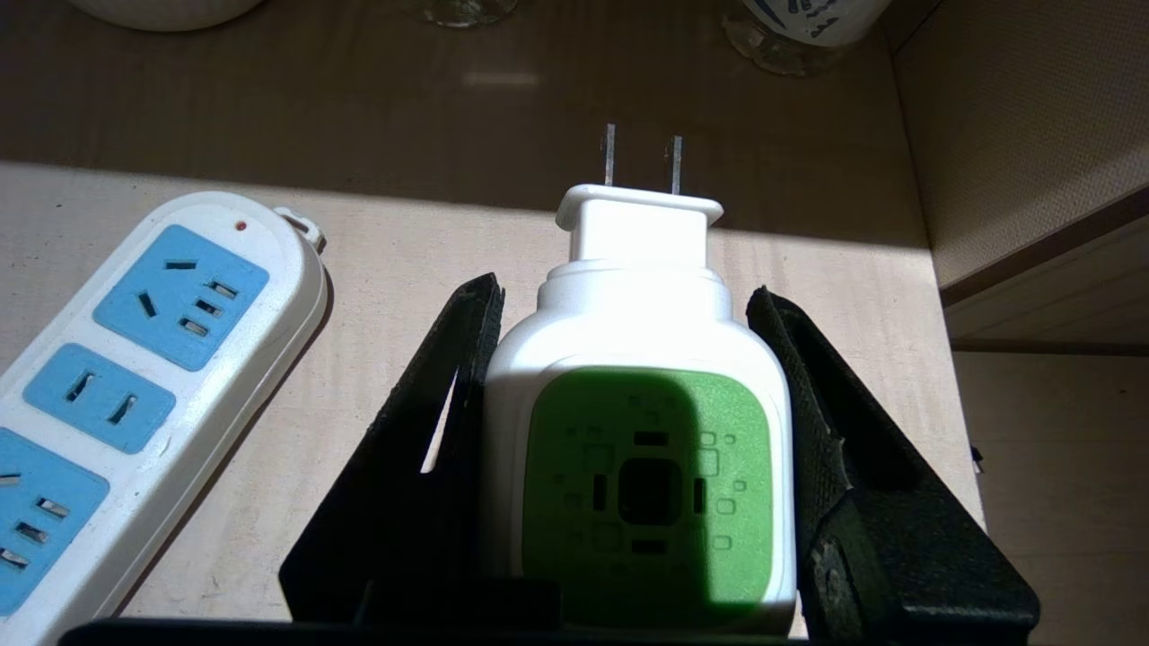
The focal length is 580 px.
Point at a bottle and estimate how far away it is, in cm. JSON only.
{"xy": [635, 508], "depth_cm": 7.6}
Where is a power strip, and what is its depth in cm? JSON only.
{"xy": [137, 387], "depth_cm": 16.3}
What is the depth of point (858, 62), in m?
0.29
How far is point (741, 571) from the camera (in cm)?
7.5
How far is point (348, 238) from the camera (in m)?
0.22
